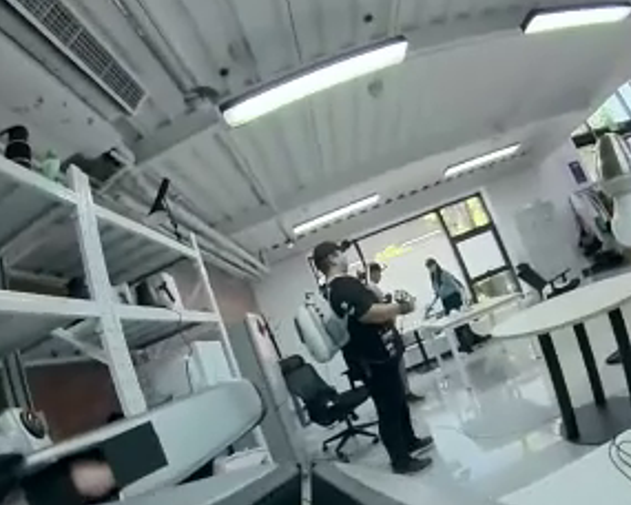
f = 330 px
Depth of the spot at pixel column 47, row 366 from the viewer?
125 cm
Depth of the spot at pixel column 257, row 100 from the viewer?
193 cm
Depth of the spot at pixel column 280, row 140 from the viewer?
310 cm
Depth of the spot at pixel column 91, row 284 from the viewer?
99 cm
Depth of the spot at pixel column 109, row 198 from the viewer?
207 cm
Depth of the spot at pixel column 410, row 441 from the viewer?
212 cm
